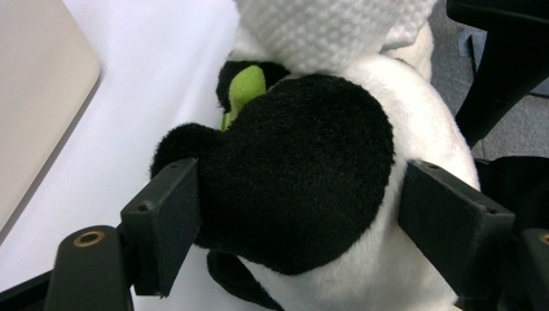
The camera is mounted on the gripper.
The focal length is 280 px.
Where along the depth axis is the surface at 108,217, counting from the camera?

219mm

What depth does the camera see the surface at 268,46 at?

125mm

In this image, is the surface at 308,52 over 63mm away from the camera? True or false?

True

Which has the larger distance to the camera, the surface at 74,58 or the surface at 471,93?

The surface at 471,93

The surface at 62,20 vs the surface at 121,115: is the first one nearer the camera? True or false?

True

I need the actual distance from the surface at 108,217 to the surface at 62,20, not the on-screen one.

159mm

